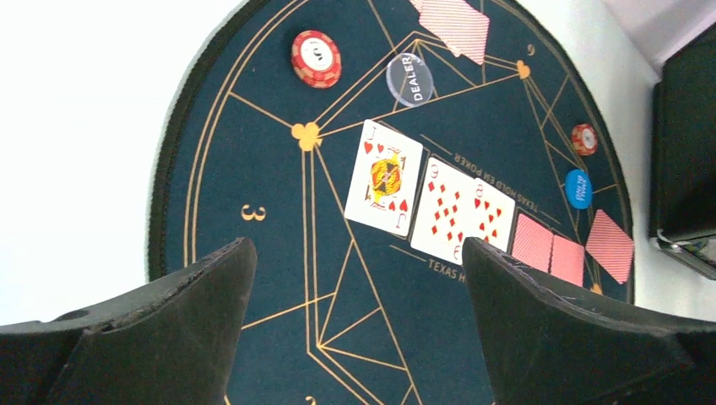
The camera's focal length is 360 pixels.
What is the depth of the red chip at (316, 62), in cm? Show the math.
Actual size ≈ 4.5 cm
Edge pixels: (316, 30), (316, 87)
Apparent size = 87 - 30 = 57 px
Depth = focal length · actual size / apparent size = 360 · 4.5 / 57 = 28.4 cm
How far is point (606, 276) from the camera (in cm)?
46.6
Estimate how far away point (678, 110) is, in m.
0.542
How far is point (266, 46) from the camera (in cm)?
27.3
